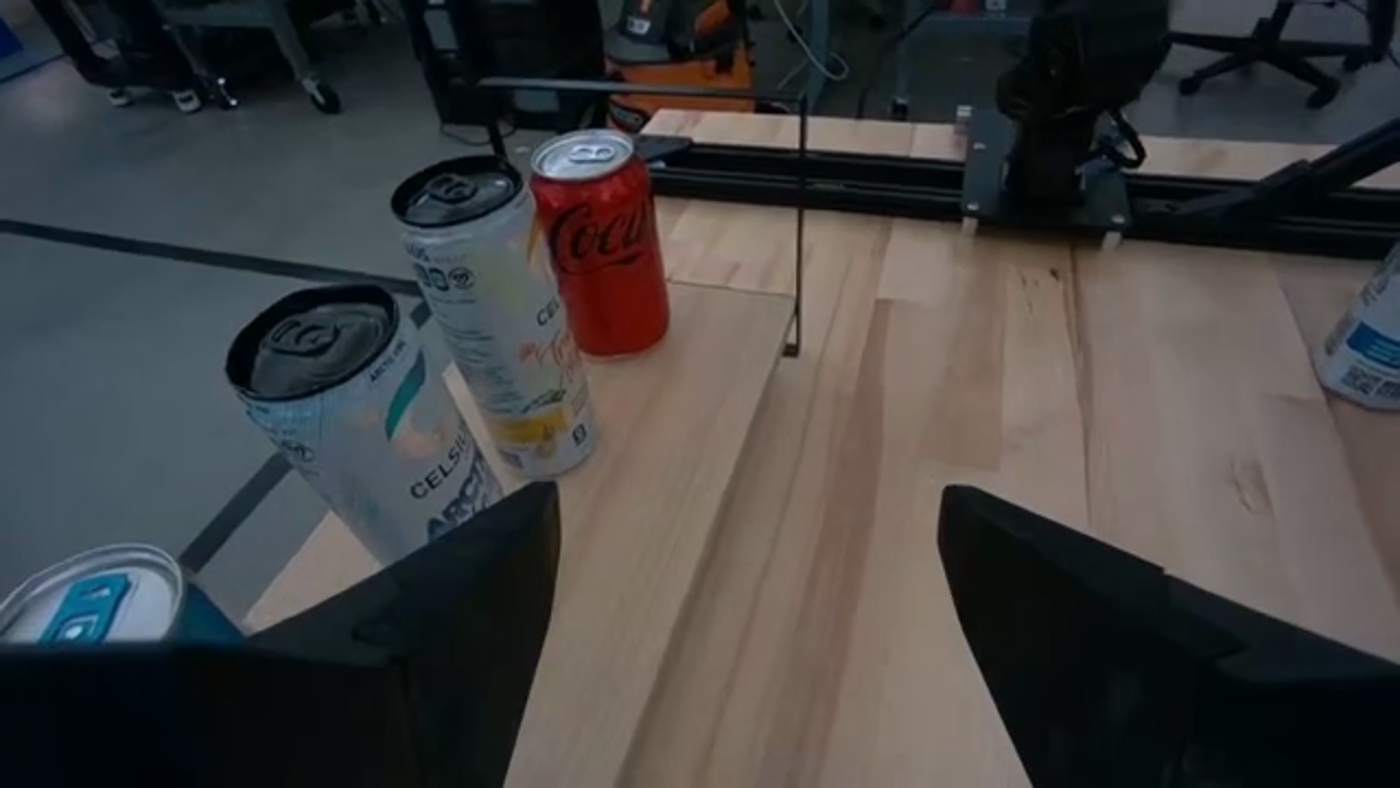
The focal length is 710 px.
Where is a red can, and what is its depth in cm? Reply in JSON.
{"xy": [591, 182], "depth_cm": 35.4}
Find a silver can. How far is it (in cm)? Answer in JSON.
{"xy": [114, 594], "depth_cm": 18.7}
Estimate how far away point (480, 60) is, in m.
2.776
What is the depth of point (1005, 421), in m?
0.439
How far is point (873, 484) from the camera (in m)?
0.413
